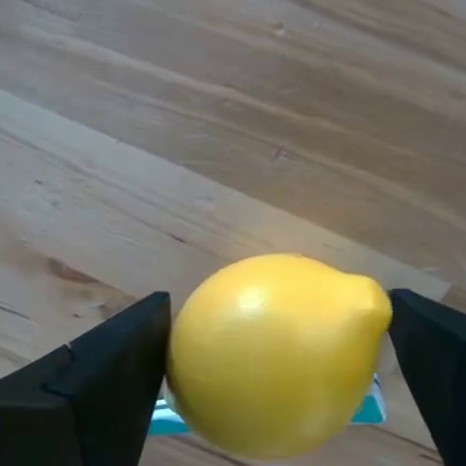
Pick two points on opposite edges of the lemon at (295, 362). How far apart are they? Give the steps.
True size ≈ 4.3 cm
Edges: (171, 328), (372, 384)
Size in pixels = √((372 − 171)² + (384 − 328)²) = 209 px
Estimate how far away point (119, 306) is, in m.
0.124
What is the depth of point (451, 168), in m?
0.091
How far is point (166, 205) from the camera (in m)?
0.109
